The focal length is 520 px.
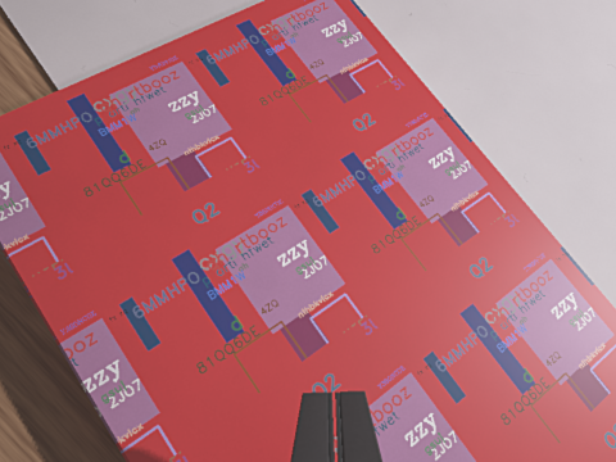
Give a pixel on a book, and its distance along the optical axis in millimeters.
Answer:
[308,259], 186 millimeters

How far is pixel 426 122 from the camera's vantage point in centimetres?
21.3

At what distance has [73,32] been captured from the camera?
0.747 ft

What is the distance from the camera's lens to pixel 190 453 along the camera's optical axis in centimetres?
15.9

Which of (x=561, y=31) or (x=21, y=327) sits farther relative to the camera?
(x=561, y=31)

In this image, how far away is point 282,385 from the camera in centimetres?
17.0

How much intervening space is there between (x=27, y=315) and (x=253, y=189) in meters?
0.091

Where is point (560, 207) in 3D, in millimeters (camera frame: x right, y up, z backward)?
(113, 11, -229)

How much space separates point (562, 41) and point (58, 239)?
0.830ft

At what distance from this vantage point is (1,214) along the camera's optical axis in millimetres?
178

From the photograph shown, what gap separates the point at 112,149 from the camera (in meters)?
0.191

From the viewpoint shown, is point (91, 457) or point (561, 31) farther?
point (561, 31)

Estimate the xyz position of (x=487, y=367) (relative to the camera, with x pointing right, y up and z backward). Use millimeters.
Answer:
(63, -48, -180)

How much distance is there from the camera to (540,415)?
0.177 meters

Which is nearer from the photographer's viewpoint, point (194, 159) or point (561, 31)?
point (194, 159)

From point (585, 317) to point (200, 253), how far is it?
0.144 metres

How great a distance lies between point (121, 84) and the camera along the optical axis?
0.658ft

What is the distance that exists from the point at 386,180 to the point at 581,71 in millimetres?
137
